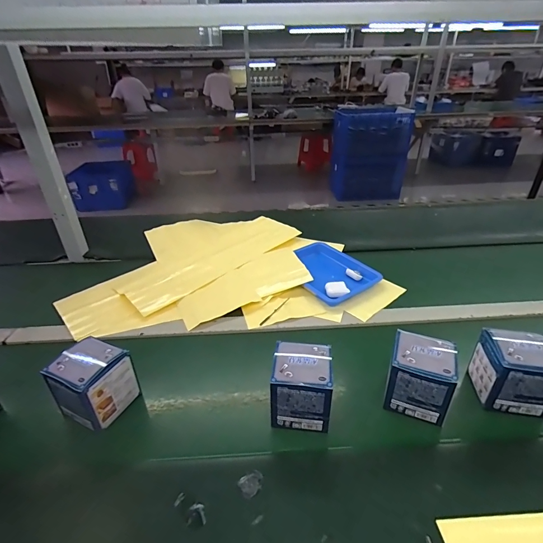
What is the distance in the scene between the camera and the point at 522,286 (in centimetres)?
84.0

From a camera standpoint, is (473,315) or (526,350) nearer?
(526,350)

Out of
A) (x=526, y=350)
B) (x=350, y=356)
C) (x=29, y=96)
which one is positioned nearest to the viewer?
(x=526, y=350)

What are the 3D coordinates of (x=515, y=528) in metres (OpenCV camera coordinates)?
(0.266, 0.281, 0.359)

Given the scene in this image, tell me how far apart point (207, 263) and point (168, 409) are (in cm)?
34.0

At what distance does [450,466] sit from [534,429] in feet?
0.537

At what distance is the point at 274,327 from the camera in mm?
655

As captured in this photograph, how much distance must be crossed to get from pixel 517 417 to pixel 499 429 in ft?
0.127

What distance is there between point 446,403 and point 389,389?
0.072 m

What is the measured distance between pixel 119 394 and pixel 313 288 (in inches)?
17.18

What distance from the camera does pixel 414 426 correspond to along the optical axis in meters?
0.475

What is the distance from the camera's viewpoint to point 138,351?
0.641 m

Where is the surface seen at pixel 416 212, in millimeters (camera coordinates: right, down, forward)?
(503, -205, 1141)

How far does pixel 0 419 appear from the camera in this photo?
0.492 m

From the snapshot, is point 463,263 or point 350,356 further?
point 463,263

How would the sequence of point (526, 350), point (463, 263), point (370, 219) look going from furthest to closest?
point (370, 219) > point (463, 263) > point (526, 350)

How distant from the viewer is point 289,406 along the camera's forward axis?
445 mm

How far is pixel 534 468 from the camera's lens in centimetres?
42.7

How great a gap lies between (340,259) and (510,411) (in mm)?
474

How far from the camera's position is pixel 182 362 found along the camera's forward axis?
2.302 ft

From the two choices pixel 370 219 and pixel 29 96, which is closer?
pixel 29 96

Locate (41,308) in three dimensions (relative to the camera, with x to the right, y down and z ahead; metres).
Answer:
(-0.725, 0.117, 1.036)

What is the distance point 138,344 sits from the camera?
0.637m
